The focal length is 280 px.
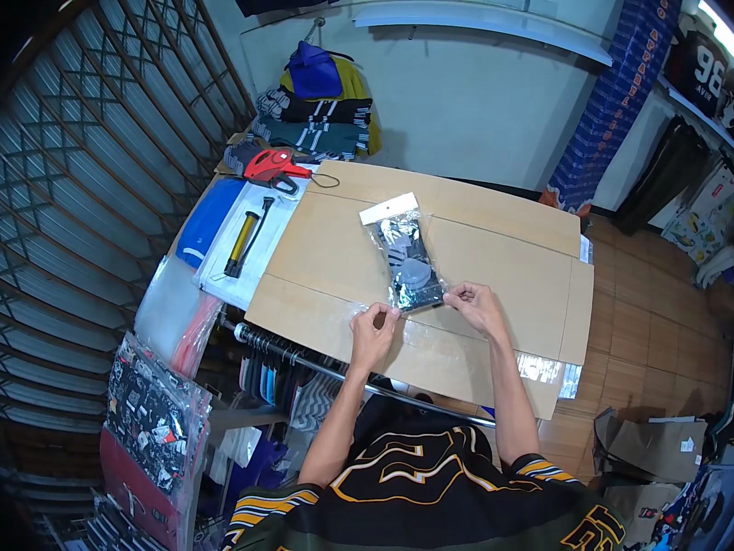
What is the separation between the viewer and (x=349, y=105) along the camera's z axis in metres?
0.961

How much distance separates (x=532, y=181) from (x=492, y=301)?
5.013 ft

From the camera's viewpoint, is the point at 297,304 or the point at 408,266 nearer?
the point at 408,266

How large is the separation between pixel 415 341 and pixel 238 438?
603 millimetres

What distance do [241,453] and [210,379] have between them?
0.474 metres

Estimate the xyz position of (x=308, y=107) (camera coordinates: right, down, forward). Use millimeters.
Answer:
(-244, -679, 981)

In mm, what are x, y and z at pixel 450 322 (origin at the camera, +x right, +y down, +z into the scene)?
(171, 96, 557)

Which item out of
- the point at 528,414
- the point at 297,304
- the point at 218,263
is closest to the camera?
the point at 528,414

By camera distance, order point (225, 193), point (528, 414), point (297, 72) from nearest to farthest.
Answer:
point (528, 414) → point (225, 193) → point (297, 72)

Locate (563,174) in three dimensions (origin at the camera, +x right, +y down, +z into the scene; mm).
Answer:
(1034, -551, 1156)

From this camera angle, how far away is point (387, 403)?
0.716m

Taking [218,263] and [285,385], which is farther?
[285,385]

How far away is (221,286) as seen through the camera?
693 mm

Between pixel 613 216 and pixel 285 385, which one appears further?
pixel 613 216

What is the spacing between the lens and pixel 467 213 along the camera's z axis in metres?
0.629

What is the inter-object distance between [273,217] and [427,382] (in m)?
0.580

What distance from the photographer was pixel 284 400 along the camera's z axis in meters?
0.835

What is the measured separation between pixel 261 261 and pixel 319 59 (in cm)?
103.7

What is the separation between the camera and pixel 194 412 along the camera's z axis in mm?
470

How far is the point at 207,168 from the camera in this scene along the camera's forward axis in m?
1.653

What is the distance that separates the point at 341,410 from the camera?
0.447 m

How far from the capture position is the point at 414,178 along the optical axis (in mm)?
691

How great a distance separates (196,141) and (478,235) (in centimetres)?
181.9
